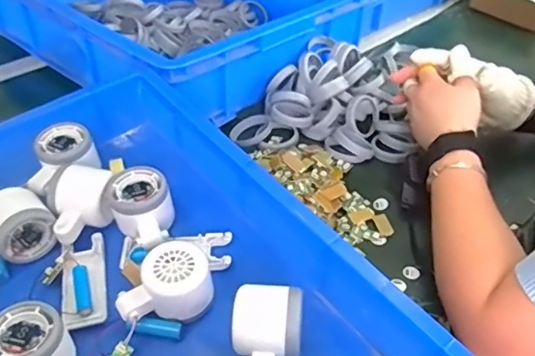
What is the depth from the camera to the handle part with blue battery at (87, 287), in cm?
50.5
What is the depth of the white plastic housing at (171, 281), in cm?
47.6
